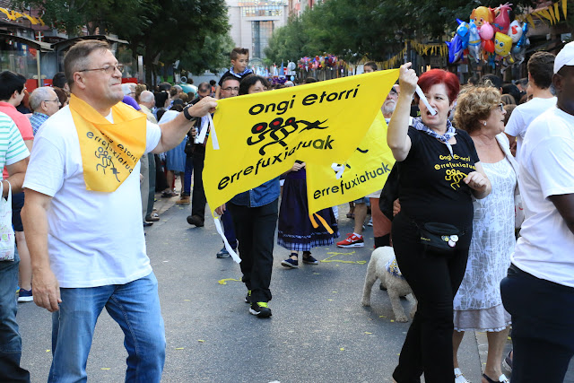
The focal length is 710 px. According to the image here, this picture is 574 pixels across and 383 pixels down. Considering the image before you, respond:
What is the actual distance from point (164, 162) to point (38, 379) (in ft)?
30.9

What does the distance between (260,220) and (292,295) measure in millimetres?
1095

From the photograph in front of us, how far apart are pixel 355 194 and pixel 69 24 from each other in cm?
1840

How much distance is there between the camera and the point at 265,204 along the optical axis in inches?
237

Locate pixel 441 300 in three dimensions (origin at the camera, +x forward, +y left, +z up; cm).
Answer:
(391, -85, -60)

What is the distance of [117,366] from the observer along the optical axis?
4961 mm

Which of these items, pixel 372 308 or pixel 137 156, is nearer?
pixel 137 156

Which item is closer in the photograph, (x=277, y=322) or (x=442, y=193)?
(x=442, y=193)

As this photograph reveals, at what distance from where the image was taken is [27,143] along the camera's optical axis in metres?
5.29

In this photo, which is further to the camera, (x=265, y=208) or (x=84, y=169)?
(x=265, y=208)

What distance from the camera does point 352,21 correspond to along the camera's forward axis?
3784cm

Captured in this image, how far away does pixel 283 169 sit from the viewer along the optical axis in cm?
455

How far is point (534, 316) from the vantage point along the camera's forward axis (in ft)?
9.71

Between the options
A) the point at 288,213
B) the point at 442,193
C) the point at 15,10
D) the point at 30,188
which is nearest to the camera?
the point at 30,188

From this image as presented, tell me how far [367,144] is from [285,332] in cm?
182

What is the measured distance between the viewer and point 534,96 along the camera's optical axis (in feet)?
20.1

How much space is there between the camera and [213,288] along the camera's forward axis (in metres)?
7.08

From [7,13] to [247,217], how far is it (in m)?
24.4

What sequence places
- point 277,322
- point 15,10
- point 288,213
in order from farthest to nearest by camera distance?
point 15,10 → point 288,213 → point 277,322

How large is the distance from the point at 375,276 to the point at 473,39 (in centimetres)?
1170

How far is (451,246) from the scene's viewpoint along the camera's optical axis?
389cm

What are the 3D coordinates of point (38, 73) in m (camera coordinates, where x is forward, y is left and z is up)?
(17.58, 6.13, 2.92)

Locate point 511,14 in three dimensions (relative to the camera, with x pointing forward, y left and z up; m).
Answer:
(18.00, -5.67, 4.46)
